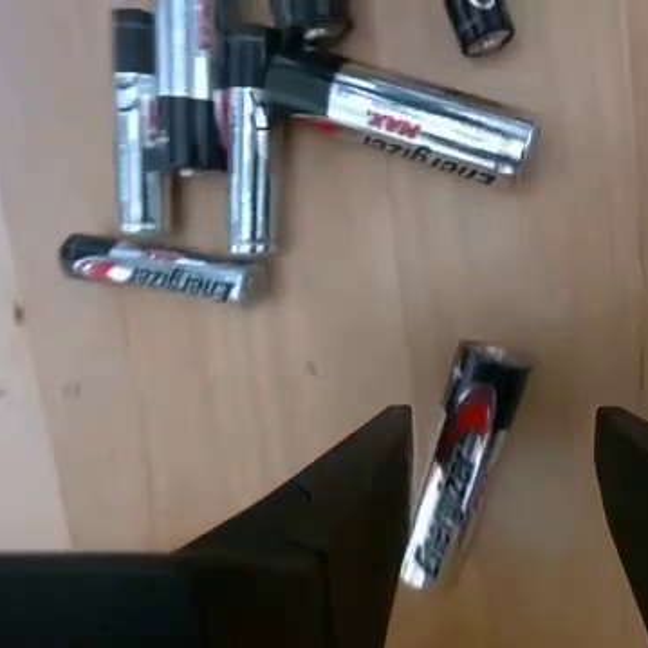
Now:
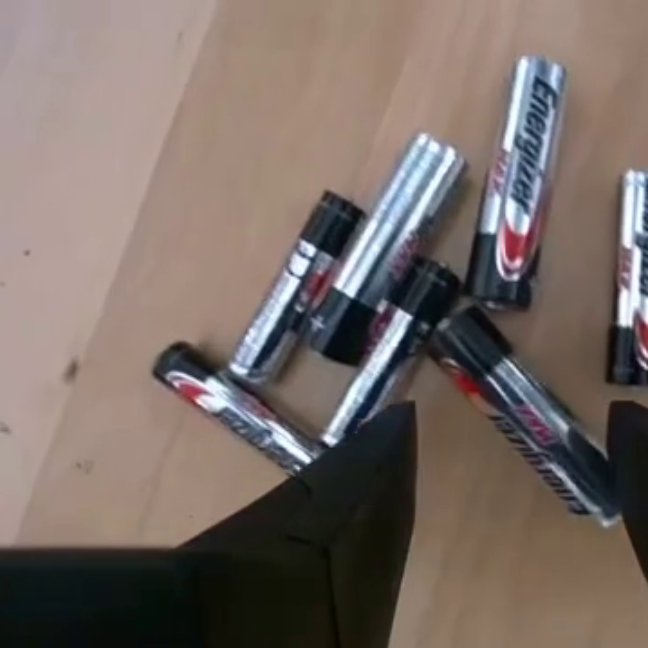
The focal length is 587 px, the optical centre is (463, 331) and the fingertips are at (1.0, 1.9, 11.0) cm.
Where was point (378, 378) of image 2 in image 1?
[249, 165]
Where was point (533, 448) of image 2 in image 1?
[410, 147]
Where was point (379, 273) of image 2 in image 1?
[196, 61]
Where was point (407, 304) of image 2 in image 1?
[237, 79]
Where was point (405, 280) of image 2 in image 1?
[224, 56]
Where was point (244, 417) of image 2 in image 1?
[154, 268]
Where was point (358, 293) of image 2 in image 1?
[186, 90]
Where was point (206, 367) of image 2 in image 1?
[105, 243]
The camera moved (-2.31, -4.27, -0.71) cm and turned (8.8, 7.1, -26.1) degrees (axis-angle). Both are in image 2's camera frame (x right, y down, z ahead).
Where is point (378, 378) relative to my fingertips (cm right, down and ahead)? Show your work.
Same point in image 1: (249, 165)
Lens distortion: small
Without the rotation = (249, 165) rotated by (-8.8, -7.1, 26.1) degrees = (253, 158)
Parallax in y = 158 - 378 = -220 px
Pixels from centre = 158 - 331 = -173 px
Depth = (focal length * move down - pixels from centre * move ahead) / parallax = (587 * (-4.27) - (-173) * (-0.71)) / (-220) = (-2506.49 - 122.83) / (-220) = -2629.32 / (-220) = 12.0 cm
Right of the camera = (x - centre x) * depth / focal length = (378 - 463) * 12.0 / 587 = -1.7 cm
Down from the camera = (y - centre y) * depth / focal length = (378 - 331) * 12.0 / 587 = 1.0 cm
From the fingertips = (right, down, depth) - fingertips = (-1.7, 1.0, 12.0) - (1.0, 1.9, 11.0) = (-2.7, -0.9, 1.0) cm
Would closing now pinch that exact spot? maybe
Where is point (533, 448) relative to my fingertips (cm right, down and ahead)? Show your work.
Same point in image 1: (410, 147)
Lens distortion: small
Without the rotation = (410, 147) rotated by (-8.8, -7.1, 26.1) degrees = (406, 218)
Parallax in y = 218 - 448 = -230 px
Pixels from centre = 218 - 331 = -113 px
Depth = (focal length * move down - pixels from centre * move ahead) / parallax = (587 * (-4.27) - (-113) * (-0.71)) / (-230) = (-2506.49 - 80.23) / (-230) = -2586.72 / (-230) = 11.2 cm
Right of the camera = (x - centre x) * depth / focal length = (533 - 463) * 11.2 / 587 = 1.3 cm
Down from the camera = (y - centre y) * depth / focal length = (448 - 331) * 11.2 / 587 = 2.2 cm
From the fingertips = (right, down, depth) - fingertips = (1.3, 2.2, 11.2) - (1.0, 1.9, 11.0) = (0.3, 0.3, 0.2) cm
Would closing now pinch that exact spot? yes
